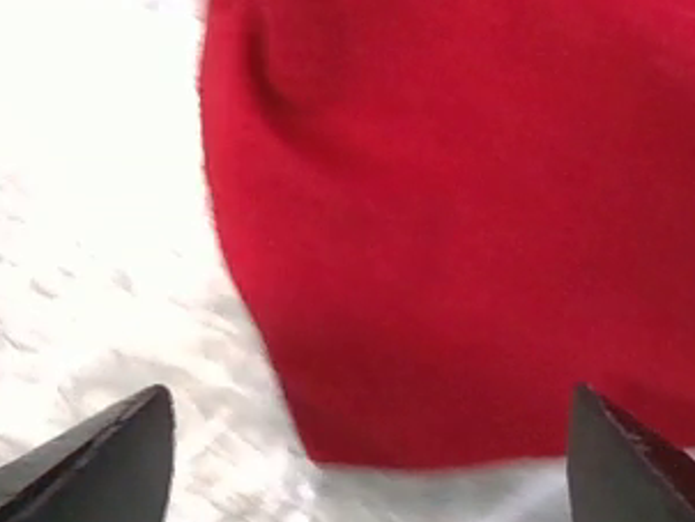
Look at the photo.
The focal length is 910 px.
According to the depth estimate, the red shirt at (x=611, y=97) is 15 cm from the camera.
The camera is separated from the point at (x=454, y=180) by 16 cm.
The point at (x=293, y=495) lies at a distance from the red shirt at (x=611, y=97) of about 10 cm.
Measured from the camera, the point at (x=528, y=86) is 15 cm away.
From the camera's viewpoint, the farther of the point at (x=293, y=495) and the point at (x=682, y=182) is the point at (x=293, y=495).
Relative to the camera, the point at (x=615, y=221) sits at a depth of 16 cm.
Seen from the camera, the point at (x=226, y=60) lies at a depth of 16 cm.
